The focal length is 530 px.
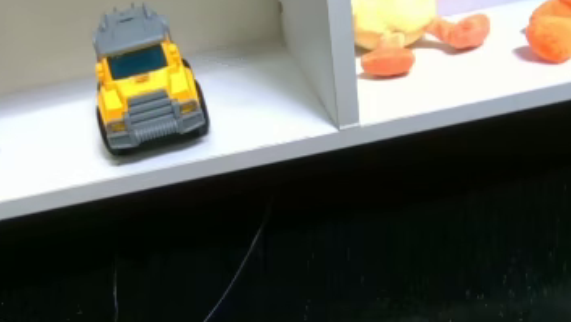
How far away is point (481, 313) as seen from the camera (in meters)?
0.300

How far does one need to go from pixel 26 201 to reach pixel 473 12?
36.0 centimetres

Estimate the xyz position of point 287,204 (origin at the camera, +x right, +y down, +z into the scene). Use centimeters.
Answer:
(0.0, 3.5, 41.8)

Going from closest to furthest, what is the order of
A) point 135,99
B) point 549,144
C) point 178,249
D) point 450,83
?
point 135,99 → point 450,83 → point 178,249 → point 549,144

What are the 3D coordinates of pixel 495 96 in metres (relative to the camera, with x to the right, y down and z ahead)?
(0.114, -0.035, 0.303)

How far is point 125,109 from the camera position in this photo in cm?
28.2

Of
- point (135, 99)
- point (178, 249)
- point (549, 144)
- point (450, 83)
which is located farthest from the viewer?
point (549, 144)

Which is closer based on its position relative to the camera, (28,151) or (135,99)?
(135,99)

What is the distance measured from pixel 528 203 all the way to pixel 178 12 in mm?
309

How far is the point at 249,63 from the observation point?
1.373ft

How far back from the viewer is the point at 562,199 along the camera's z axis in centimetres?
38.0

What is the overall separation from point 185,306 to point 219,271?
38mm

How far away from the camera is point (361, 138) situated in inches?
12.11

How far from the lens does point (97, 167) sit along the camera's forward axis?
1.004ft

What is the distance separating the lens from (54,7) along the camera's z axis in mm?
425

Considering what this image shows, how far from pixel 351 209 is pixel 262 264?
84mm

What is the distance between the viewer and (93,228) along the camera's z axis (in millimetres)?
423

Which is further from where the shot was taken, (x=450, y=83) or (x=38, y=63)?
(x=38, y=63)

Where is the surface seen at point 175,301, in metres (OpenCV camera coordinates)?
(-0.073, 0.094, 0.338)

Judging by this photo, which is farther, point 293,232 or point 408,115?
point 293,232

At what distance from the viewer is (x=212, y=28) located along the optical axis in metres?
0.457

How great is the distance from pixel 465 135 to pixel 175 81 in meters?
0.286

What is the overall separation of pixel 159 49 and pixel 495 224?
24.7 centimetres
